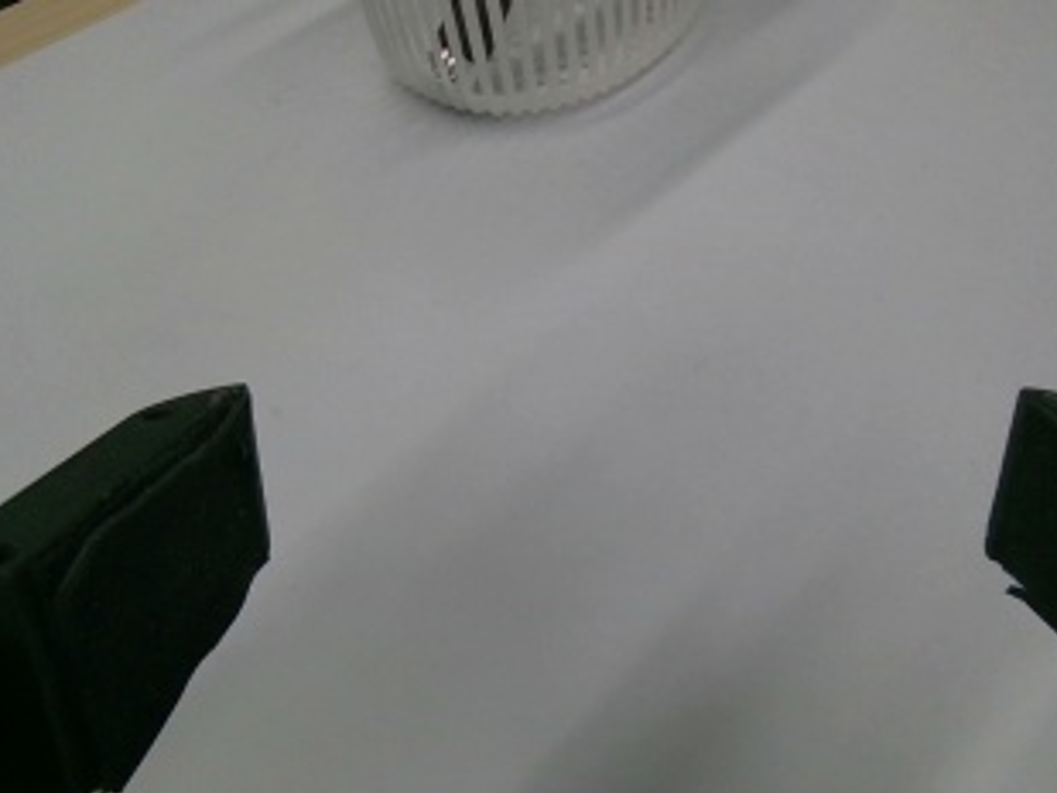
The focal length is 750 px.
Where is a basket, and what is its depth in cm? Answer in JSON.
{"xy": [535, 52], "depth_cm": 22.8}
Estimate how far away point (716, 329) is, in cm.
19.8
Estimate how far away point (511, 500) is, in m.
0.175
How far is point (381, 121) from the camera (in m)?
0.255
